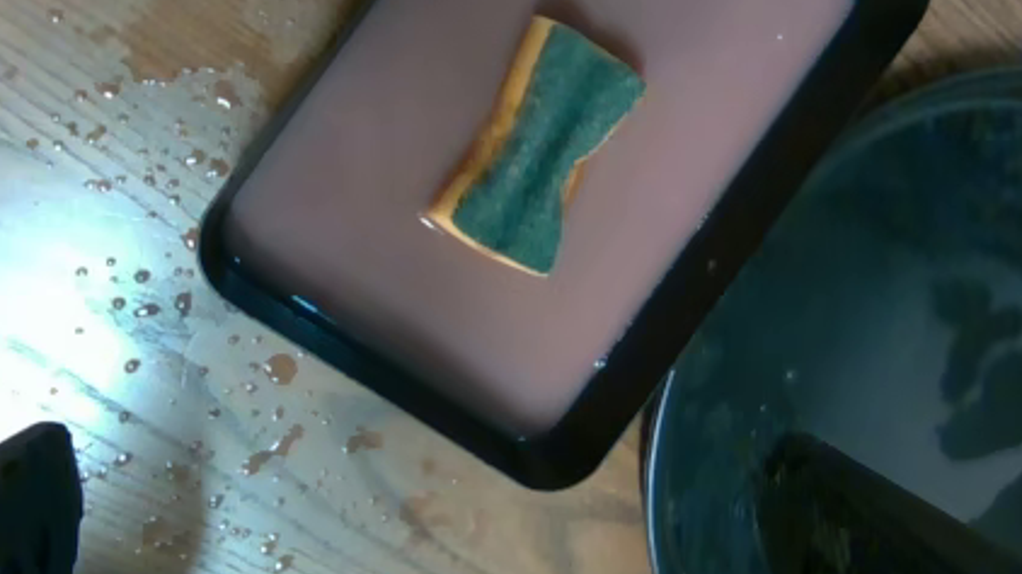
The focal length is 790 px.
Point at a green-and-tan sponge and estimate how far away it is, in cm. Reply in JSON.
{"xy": [541, 146], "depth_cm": 31.3}
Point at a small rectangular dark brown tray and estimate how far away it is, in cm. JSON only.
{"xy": [369, 117], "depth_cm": 31.6}
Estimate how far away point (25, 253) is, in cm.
30.0
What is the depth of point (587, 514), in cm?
36.9
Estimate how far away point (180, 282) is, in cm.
31.3
